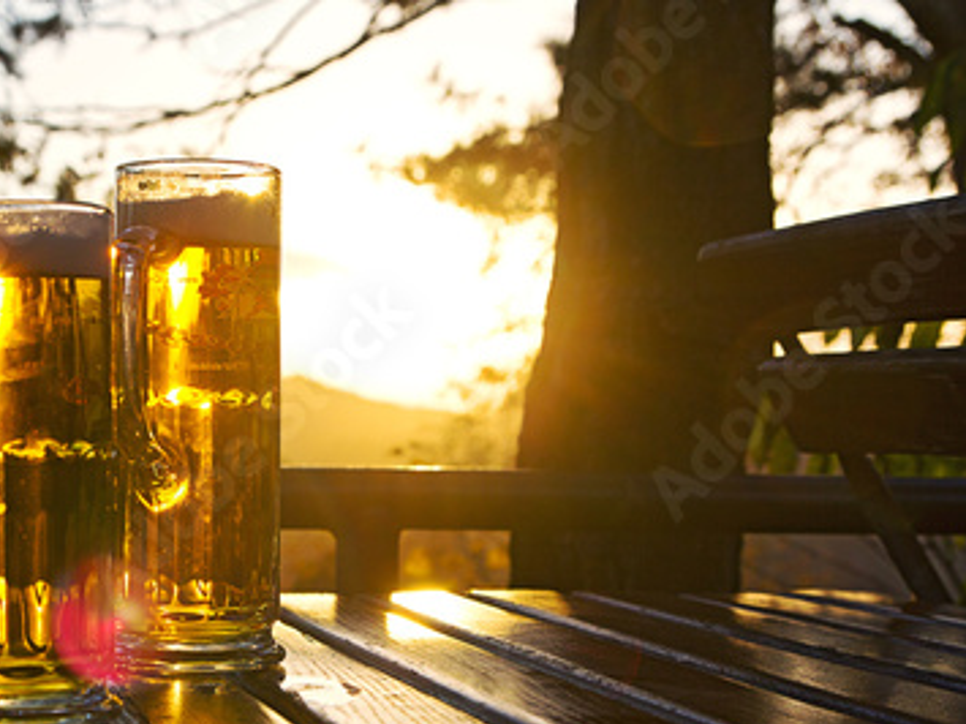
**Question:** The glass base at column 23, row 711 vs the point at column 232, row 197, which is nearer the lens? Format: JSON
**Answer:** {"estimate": "glass base at column 23, row 711"}

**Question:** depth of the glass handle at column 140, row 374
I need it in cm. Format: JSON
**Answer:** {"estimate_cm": 82.2}

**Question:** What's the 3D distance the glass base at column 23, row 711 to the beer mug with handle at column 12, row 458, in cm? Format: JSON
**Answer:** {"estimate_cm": 8.9}

